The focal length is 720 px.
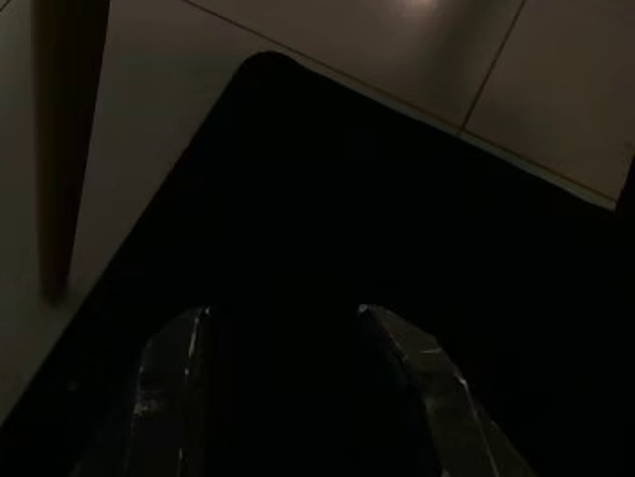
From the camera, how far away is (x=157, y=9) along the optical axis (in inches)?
35.41

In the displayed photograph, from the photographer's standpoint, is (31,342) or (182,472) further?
(31,342)

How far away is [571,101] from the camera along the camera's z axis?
3.074 feet

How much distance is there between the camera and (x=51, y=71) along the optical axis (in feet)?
1.443

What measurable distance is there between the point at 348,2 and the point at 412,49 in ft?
0.354

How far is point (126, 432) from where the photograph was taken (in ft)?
0.253

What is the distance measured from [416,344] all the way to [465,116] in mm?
836

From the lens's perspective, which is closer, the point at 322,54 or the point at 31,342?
the point at 31,342

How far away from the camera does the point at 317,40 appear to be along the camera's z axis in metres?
0.915

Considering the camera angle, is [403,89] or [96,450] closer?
[96,450]

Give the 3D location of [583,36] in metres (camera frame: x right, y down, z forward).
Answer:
(0.348, -0.265, 0.983)

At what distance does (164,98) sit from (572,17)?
0.556m

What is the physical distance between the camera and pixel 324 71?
90.0 centimetres

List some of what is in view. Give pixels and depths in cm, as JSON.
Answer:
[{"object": "table leg", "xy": [76, 31], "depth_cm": 41.3}]

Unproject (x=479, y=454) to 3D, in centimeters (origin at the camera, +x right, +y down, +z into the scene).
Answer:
(1.7, 2.3, 7.7)

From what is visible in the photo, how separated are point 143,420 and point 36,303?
2.269 feet

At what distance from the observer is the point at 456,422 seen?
0.081 meters

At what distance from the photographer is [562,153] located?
2.958 feet
